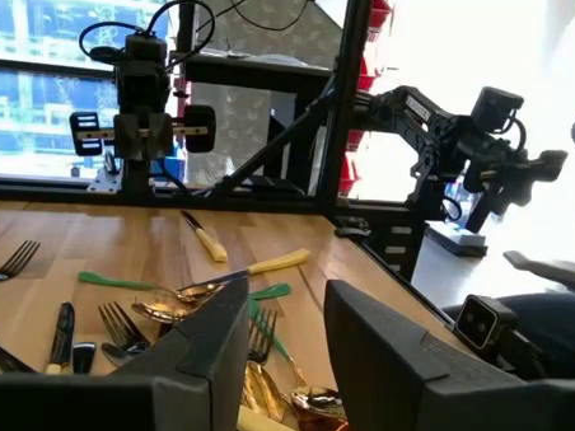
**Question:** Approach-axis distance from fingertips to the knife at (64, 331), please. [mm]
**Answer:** Around 231 millimeters.

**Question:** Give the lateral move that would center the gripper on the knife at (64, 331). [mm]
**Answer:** 185 millimeters to the left.

